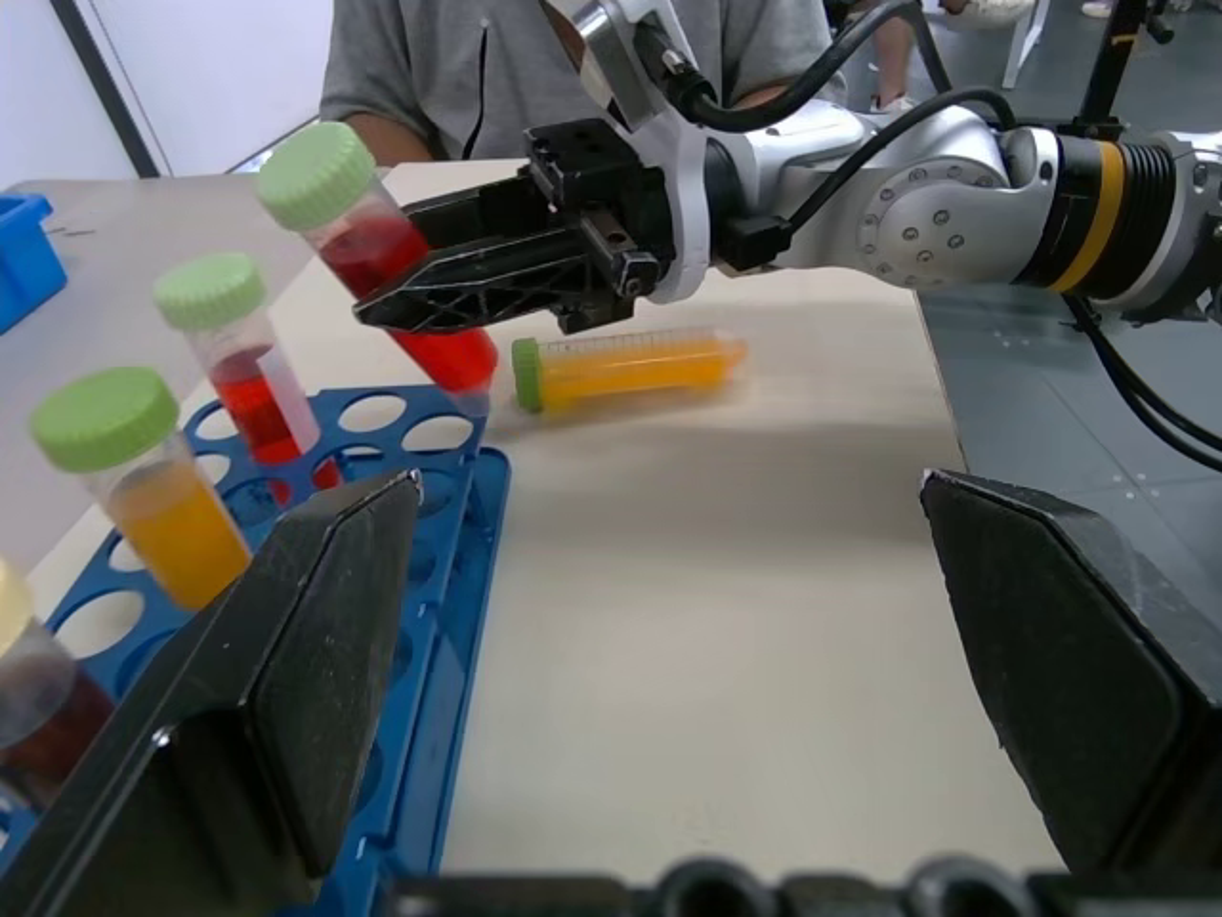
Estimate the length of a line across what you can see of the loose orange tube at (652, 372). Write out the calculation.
True size ≈ 10.5 cm
Opposite edges: (516, 379), (734, 368)
Size in the image = √((734 - 516)² + (379 - 368)²) = 218 px
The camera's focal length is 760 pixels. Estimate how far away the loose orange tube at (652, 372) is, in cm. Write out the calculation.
Depth = focal length · true size / size in the image = 760 · 10.5 / 218 = 36.6 cm
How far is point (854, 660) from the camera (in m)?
0.246
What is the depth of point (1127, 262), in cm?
27.4
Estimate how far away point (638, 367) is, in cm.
36.5
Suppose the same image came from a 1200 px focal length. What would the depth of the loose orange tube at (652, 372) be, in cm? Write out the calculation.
Depth = focal length · true size / size in the image = 1200 · 10.5 / 218 = 57.8 cm
